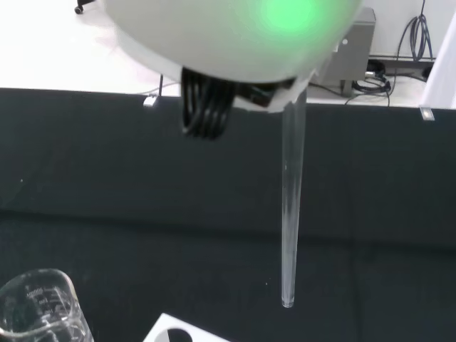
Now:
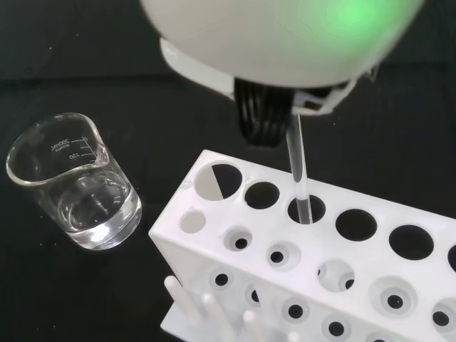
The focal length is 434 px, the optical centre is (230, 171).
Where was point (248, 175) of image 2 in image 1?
[197, 340]
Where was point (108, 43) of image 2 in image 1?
[78, 184]
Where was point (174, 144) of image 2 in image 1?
[129, 289]
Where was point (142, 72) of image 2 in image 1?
[106, 215]
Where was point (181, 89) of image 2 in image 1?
[140, 236]
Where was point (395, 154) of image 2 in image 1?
[311, 317]
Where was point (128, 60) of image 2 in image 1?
[95, 202]
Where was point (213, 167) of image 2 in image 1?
[168, 330]
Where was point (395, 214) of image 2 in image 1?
out of view
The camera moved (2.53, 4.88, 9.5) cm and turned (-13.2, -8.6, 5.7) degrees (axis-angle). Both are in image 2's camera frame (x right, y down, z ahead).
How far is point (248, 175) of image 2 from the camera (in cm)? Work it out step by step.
Same point in image 1: (197, 340)
Lens distortion: small
Corrected for the turn = (197, 340) rotated by (13.2, 8.6, -5.7) degrees = (274, 232)
Shift in y = 232 - 175 = 57 px
Pixels from centre = 232 - 171 = 61 px
Depth = (focal length * move down - pixels from centre * move ahead) / shift = (434 * 4.88 - 61 * 9.5) / 57 = (2117.92 - 579.5) / 57 = 1538.42 / 57 = 27.0 cm
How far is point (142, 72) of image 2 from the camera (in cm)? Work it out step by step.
Same point in image 1: (106, 215)
Lens distortion: small
Corrected for the turn = (106, 215) rotated by (13.2, 8.6, -5.7) degrees = (174, 123)
Shift in y = 123 - 72 = 51 px
Pixels from centre = 123 - 171 = -48 px
Depth = (focal length * move down - pixels from centre * move ahead) / shift = (434 * 4.88 - (-48) * 9.5) / 51 = (2117.92 - (-456)) / 51 = 2573.92 / 51 = 50.5 cm
